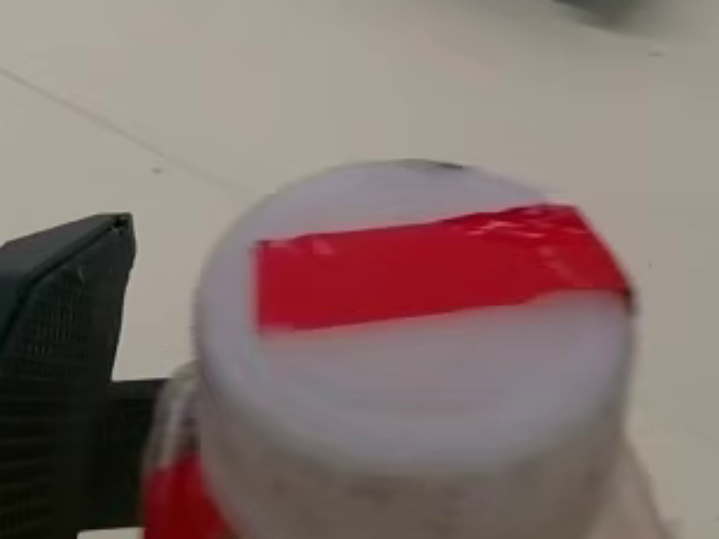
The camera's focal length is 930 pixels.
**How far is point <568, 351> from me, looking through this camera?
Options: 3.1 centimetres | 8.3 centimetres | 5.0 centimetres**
8.3 centimetres

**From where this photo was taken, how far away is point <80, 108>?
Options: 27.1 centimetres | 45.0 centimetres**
45.0 centimetres

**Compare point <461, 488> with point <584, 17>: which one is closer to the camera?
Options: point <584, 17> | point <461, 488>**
point <461, 488>

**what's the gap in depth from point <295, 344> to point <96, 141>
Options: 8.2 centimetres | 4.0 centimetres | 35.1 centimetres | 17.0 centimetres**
35.1 centimetres

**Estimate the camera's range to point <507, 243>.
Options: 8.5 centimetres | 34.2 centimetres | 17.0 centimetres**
8.5 centimetres

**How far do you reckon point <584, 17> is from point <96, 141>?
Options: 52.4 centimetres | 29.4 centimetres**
29.4 centimetres

